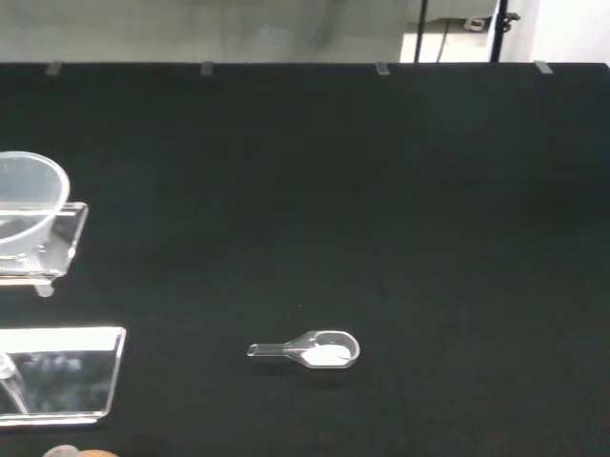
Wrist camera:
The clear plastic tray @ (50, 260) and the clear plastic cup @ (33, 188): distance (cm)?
About 6 cm.
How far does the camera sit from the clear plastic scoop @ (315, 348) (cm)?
About 57 cm.
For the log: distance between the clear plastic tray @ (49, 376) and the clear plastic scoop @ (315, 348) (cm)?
About 25 cm.
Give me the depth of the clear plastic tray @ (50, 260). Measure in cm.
About 41 cm.
